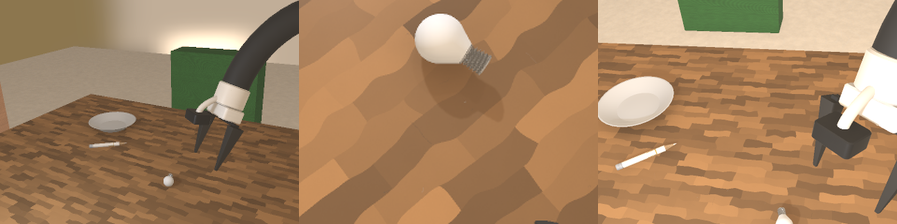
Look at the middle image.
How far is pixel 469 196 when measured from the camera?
0.17m

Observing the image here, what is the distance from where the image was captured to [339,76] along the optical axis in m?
0.17

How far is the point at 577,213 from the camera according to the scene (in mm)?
181

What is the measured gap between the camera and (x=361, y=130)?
0.17 m

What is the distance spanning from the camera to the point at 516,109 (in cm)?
18.3

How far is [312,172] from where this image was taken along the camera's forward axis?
157 millimetres

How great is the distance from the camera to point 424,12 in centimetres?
18.1

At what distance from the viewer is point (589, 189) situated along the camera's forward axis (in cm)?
18.4
